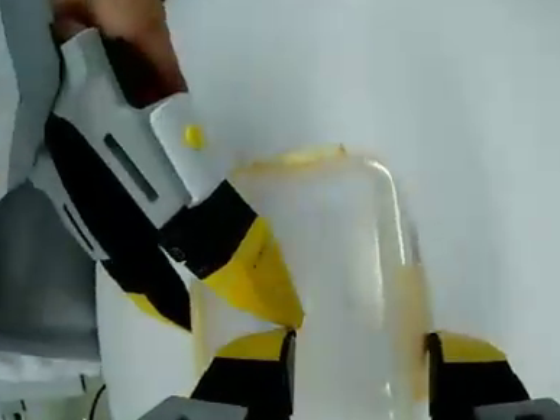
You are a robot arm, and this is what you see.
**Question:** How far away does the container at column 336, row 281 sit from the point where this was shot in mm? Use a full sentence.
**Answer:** The distance between the lens and the container at column 336, row 281 is 199mm.

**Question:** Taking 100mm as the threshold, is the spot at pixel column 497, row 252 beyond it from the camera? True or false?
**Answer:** True.

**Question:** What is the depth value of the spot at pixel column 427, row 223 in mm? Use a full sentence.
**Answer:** The camera is separated from the spot at pixel column 427, row 223 by 181mm.

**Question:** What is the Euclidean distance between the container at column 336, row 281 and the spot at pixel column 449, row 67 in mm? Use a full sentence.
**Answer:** The segment joining the container at column 336, row 281 and the spot at pixel column 449, row 67 has a length of 189mm.

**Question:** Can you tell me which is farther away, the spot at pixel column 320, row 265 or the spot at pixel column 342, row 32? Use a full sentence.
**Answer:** In this photo, of the spot at pixel column 320, row 265 and the spot at pixel column 342, row 32, the more distant one is the spot at pixel column 342, row 32.

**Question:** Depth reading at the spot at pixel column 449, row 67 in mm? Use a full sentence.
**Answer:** In camera coordinates, the spot at pixel column 449, row 67 has a depth of 198mm.

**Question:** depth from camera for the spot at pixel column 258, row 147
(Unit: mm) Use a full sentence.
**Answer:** The spot at pixel column 258, row 147 lies at roughly 256mm from the camera.

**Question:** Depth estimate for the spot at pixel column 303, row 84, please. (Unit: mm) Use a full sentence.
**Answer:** The image puts the spot at pixel column 303, row 84 at a depth of 253mm.

